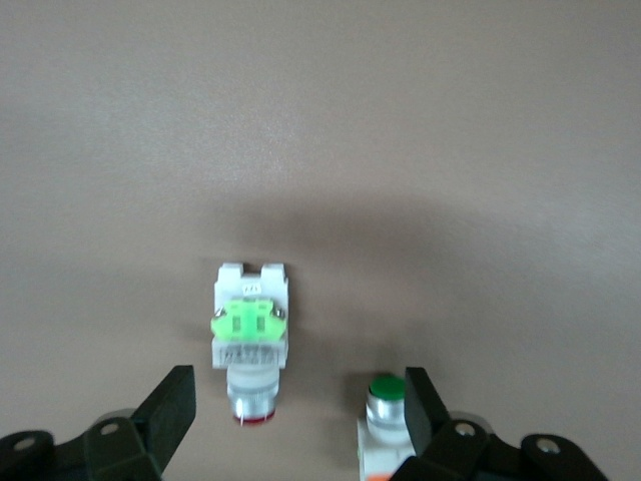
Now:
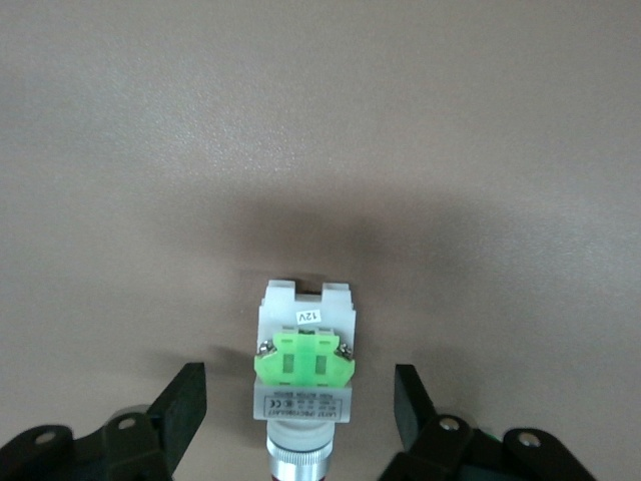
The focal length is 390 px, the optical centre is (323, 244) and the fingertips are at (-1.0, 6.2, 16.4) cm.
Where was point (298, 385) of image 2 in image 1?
[245, 340]
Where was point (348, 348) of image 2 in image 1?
[281, 311]
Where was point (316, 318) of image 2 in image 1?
[258, 290]
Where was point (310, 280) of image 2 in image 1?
[257, 262]
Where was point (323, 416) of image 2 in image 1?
[264, 363]
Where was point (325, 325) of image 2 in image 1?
[264, 294]
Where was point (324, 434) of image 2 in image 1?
[269, 378]
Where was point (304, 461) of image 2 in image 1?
[256, 400]
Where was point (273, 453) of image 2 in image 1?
[232, 396]
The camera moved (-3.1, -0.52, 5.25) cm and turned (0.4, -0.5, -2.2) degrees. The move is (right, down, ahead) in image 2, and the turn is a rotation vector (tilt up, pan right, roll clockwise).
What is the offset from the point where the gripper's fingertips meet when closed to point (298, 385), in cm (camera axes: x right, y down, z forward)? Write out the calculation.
In image 1: (245, 340)
Lens distortion: small
Without the rotation = (245, 340) rotated by (-0.4, 0.5, 2.2) degrees = (245, 340)
Disparity in x = 245 − 298 = -53 px
Pixels from centre = 245 − 323 = -78 px
Depth = (focal length × move right − pixels from centre × move ahead) ÷ disparity = (390 × (-3.1) − (-78) × 5.25) ÷ (-53) = (-1209 − (-409.5)) ÷ (-53) = -799.5 ÷ (-53) = 15.1 cm
Right of the camera = (x − centre x) × depth ÷ focal length = (298 − 323) × 15.1 ÷ 390 = -1.0 cm
Down from the camera = (y − centre y) × depth ÷ focal length = (385 − 244) × 15.1 ÷ 390 = 5.5 cm
From the fingertips = (right, down, depth) − fingertips = (-1.0, 5.5, 15.1) − (-1.0, 6.2, 16.4) = (0.0, -0.7, -1.3) cm
Between the fingers? yes
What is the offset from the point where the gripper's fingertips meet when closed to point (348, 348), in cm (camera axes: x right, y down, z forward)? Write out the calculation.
In image 1: (281, 311)
Lens distortion: small
Without the rotation = (281, 311) rotated by (-0.4, 0.5, 2.2) degrees = (282, 312)
Disparity in x = 282 − 348 = -66 px
Pixels from centre = 282 − 323 = -41 px
Depth = (focal length × move right − pixels from centre × move ahead) ÷ disparity = (390 × (-3.1) − (-41) × 5.25) ÷ (-66) = (-1209 − (-215.25)) ÷ (-66) = -993.75 ÷ (-66) = 15.1 cm
Right of the camera = (x − centre x) × depth ÷ focal length = (348 − 323) × 15.1 ÷ 390 = 1.0 cm
Down from the camera = (y − centre y) × depth ÷ focal length = (348 − 244) × 15.1 ÷ 390 = 4.0 cm
From the fingertips = (right, down, depth) − fingertips = (1.0, 4.0, 15.1) − (-1.0, 6.2, 16.4) = (2.0, -2.2, -1.3) cm
Between the fingers? no
